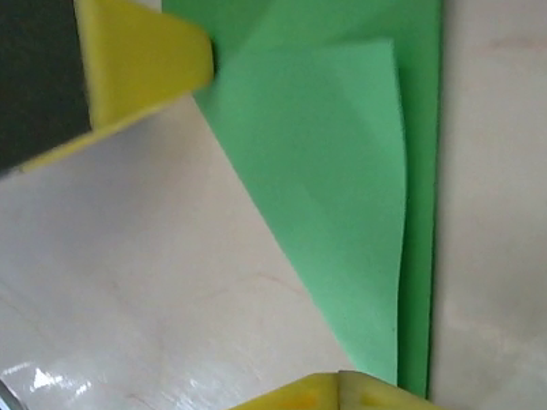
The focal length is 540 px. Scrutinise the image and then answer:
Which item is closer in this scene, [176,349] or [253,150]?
[253,150]

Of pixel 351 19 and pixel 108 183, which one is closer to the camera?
pixel 351 19

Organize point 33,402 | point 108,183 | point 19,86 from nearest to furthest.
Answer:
point 19,86 → point 108,183 → point 33,402

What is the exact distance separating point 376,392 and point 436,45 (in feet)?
0.233

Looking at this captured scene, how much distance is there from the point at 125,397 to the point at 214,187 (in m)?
0.110

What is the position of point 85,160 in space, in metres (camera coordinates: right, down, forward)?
(-0.074, -0.018, 0.220)

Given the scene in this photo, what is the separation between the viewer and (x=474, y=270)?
0.363 ft

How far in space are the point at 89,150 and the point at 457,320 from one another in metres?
0.158

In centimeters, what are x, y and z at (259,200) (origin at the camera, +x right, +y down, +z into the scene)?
(-0.4, -0.1, 15.4)

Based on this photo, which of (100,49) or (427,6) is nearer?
(427,6)

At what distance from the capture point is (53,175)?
0.240m

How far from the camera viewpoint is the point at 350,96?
126 millimetres

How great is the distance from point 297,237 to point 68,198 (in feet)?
0.418

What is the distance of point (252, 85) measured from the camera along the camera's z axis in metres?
0.148

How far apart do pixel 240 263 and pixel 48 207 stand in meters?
0.123

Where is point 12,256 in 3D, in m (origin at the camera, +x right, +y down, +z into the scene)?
(-0.130, 0.026, 0.283)

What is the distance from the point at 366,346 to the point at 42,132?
0.310ft

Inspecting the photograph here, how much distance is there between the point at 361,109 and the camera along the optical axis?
0.408ft

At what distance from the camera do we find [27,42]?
0.130 metres

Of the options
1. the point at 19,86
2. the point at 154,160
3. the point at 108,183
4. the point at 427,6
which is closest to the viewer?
the point at 427,6

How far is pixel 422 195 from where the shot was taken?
11.6cm

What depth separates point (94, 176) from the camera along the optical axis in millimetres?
217

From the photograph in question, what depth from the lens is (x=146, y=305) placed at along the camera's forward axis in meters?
0.203
